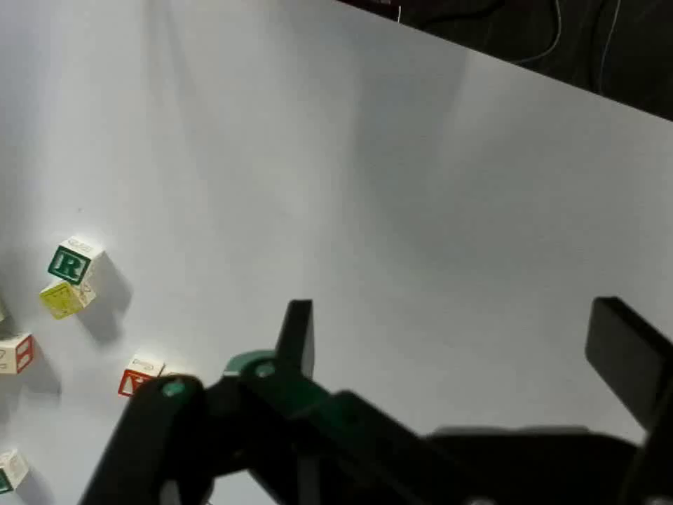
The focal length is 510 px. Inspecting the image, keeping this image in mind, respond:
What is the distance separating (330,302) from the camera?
0.54m

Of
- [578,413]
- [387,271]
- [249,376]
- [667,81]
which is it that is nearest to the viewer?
[249,376]

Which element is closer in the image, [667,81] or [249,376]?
[249,376]

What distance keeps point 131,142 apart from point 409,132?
256 millimetres

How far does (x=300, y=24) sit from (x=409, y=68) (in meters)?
0.10

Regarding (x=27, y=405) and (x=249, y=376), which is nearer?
(x=249, y=376)

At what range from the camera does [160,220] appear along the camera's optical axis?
49.7 centimetres

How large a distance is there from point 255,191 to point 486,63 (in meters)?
0.25

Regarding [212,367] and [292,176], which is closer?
[292,176]

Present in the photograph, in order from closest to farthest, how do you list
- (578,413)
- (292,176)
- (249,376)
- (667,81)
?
(249,376) → (292,176) → (578,413) → (667,81)

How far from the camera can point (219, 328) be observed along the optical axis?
53.3 centimetres

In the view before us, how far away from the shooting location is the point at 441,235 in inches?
20.51

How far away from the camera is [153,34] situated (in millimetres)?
452

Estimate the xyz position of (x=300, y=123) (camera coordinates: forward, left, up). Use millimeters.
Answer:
(481, 33, 120)

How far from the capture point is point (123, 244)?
501mm

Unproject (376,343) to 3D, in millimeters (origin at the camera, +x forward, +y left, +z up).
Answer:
(552, -43, -98)

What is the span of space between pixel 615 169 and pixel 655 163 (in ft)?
0.14

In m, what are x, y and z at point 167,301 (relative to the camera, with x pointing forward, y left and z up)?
(0.521, 0.169, -0.049)

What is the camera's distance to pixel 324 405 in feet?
0.31

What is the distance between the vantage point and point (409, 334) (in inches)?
21.72

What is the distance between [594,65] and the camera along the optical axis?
1585mm

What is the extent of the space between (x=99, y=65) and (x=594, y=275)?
52.5cm

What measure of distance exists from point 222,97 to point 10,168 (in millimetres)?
201
